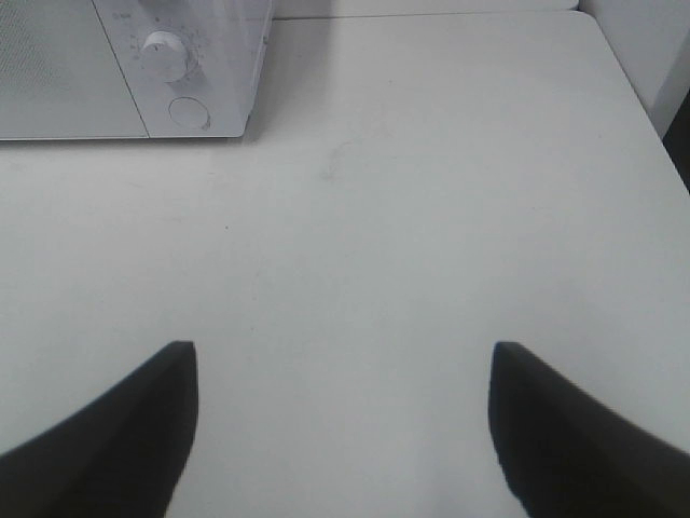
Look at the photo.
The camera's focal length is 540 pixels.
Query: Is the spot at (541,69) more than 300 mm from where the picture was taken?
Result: Yep
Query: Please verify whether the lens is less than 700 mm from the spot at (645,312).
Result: Yep
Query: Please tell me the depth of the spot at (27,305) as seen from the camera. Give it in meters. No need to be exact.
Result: Close to 0.42 m.
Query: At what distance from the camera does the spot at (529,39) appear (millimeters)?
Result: 632 mm from the camera.
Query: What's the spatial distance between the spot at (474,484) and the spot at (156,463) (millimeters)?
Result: They're about 278 mm apart.
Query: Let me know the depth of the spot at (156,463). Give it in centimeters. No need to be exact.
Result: Its depth is about 9 cm.
